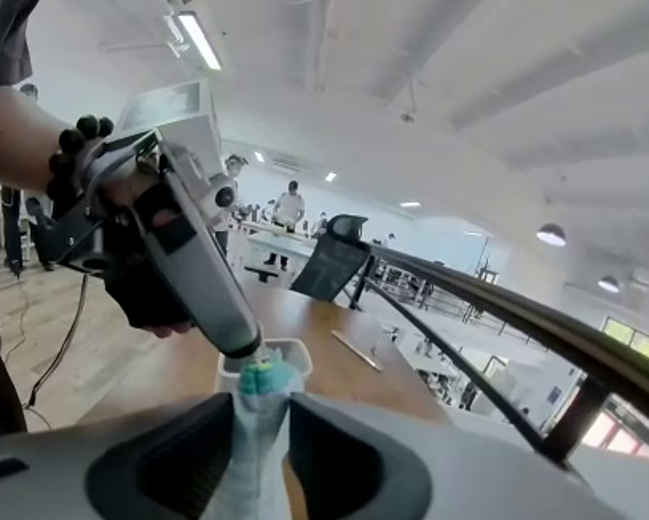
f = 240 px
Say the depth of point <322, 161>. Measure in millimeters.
Approximately 4168 millimeters.
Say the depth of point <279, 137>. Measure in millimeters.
Approximately 3971 millimeters.
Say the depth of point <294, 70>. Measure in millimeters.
Approximately 3395 millimeters.
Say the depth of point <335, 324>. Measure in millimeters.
Approximately 755 millimeters.
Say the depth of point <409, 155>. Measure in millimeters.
Approximately 4245 millimeters.
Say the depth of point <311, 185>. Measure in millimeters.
Approximately 4969 millimeters.
